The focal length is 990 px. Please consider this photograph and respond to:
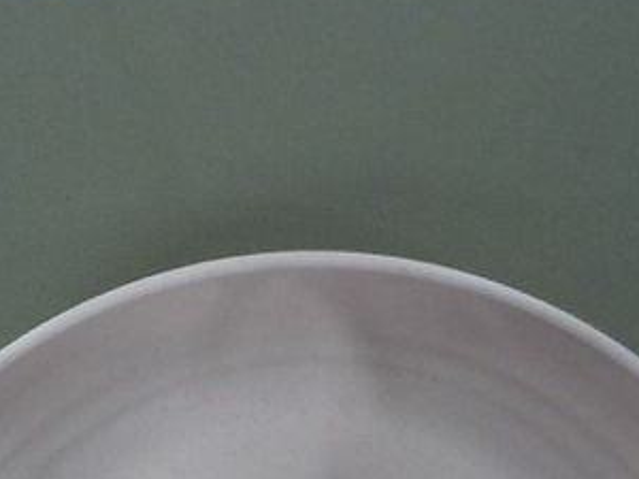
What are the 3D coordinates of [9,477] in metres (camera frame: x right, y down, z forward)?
(-0.061, 0.047, 0.192)

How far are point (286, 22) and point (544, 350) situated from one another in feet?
0.287

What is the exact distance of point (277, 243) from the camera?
0.686 feet

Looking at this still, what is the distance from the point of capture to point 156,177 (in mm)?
210

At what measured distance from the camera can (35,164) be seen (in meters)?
0.209

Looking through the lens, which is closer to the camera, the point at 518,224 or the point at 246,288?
the point at 246,288

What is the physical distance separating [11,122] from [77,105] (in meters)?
0.014

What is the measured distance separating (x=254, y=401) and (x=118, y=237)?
45mm

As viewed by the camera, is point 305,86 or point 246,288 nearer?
point 246,288

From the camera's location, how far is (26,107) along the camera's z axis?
0.690 ft

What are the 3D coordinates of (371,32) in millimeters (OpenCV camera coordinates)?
(11, -44, 212)

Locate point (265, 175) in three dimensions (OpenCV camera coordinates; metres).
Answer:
(-0.012, -0.014, 0.210)

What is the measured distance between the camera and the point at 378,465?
0.199 m

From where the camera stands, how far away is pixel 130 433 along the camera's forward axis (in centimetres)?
19.7

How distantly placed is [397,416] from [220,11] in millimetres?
93

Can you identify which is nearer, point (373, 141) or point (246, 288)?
point (246, 288)

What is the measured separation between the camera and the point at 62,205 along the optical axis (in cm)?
20.9

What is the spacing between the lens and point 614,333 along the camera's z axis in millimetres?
208

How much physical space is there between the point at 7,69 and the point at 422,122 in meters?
0.089

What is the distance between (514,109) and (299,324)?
67 mm

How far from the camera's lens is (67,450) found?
0.195 meters
